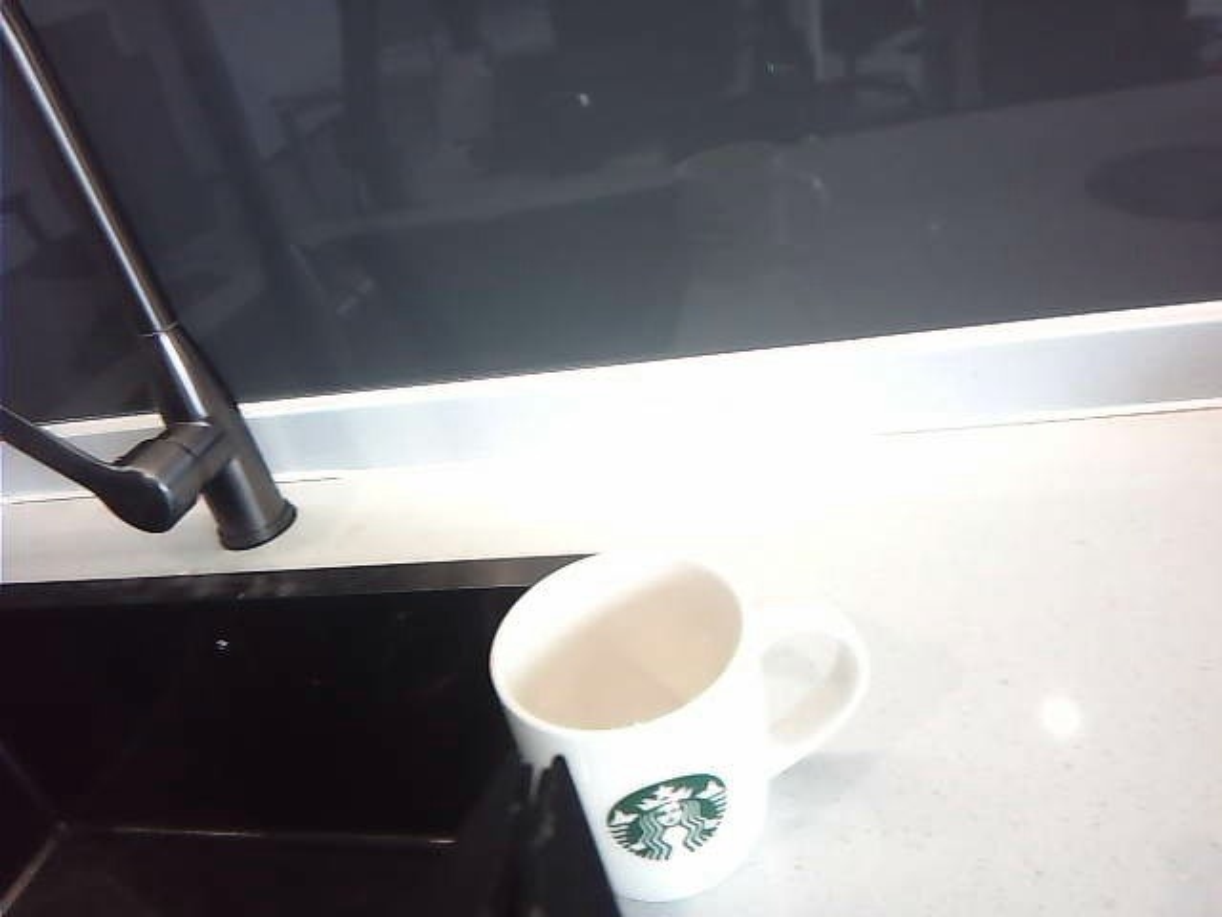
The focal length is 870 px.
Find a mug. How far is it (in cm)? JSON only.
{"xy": [640, 734], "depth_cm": 24.9}
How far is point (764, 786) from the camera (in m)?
0.303
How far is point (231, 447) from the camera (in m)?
0.524
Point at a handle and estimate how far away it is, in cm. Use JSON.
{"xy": [818, 688], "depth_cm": 34.4}
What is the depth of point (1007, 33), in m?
0.403
